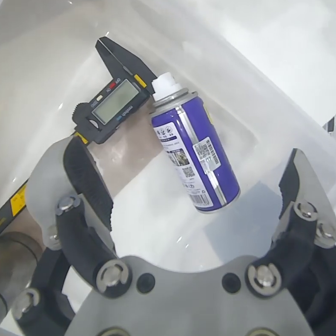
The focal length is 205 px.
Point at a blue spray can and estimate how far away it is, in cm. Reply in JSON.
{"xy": [193, 151], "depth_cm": 14.9}
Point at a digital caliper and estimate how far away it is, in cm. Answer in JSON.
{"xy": [114, 110], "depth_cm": 16.6}
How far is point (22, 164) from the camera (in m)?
0.183
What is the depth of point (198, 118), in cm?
14.9
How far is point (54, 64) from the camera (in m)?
0.171
